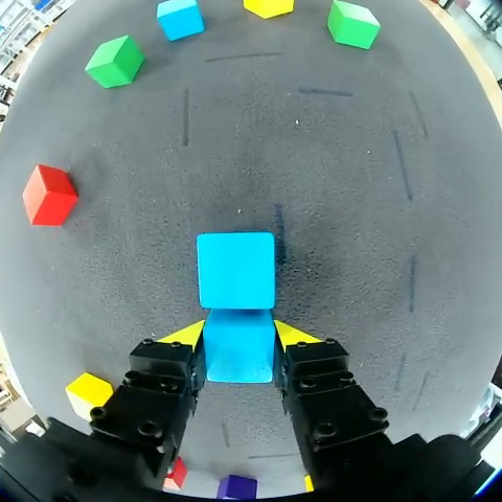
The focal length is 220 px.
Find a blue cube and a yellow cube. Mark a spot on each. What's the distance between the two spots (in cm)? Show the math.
Blue cube: pixel (236, 261), depth: about 8.3 cm
Yellow cube: pixel (88, 391), depth: about 10.4 cm
Offset across the image: about 15.4 cm
Depth offset = 10.4 - 8.3 = 2.1 cm
Straight-line distance = sqrt(offset across the image^2 + depth offset^2) = sqrt(15.4^2 + 2.1^2) = 15.5 cm
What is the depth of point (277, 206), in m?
0.111
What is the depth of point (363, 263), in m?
0.109
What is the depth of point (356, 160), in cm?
10.7
